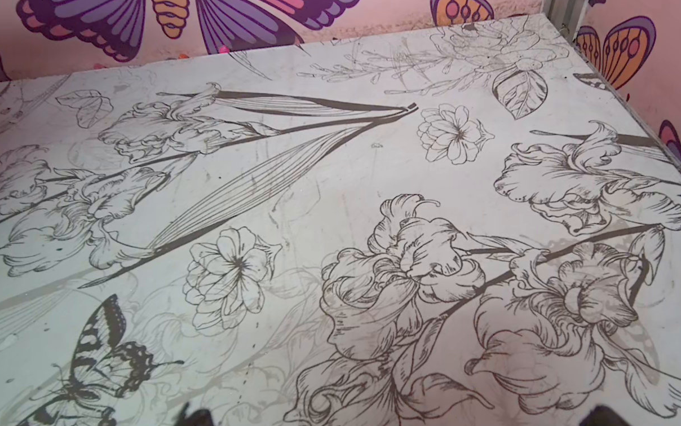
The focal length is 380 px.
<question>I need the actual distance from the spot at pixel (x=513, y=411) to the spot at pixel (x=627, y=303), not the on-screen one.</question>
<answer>86 millimetres</answer>
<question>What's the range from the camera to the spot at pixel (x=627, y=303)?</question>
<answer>182 millimetres</answer>
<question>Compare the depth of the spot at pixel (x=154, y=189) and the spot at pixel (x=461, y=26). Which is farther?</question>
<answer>the spot at pixel (x=461, y=26)</answer>
